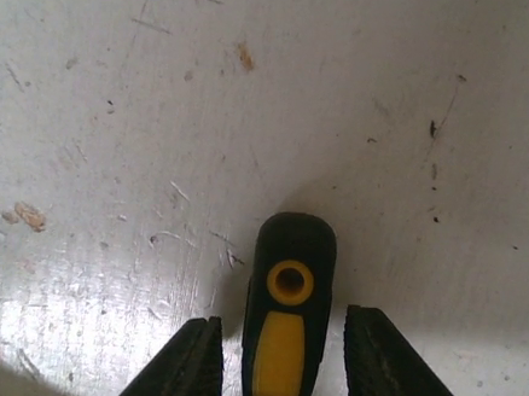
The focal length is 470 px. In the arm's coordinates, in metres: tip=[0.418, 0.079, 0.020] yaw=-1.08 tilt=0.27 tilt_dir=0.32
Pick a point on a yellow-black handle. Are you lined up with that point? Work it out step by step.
Yellow-black handle: at (290, 286)
Going straight down, the gripper lands at: (276, 334)
Error right in the image ≈ 0.003 m
Error up in the image ≈ 0.014 m
Image right, in the arm's axes = (cos(yaw), sin(yaw)) = (cos(-1.08), sin(-1.08)) = (0.471, -0.882)
Image up, in the arm's axes = (-sin(yaw), cos(yaw)) = (0.882, 0.471)
Move = error right × image right + error up × image up = 0.003 × (0.471, -0.882) + 0.014 × (0.882, 0.471) = (0.014, 0.004) m
Goal = tip + move = (0.418, 0.079) + (0.014, 0.004) = (0.432, 0.083) m
Distance to move = √(0.014² + 0.004²) = 0.015 m
Lined up (within 0.02 m)? 0.015 < 0.02, so yes
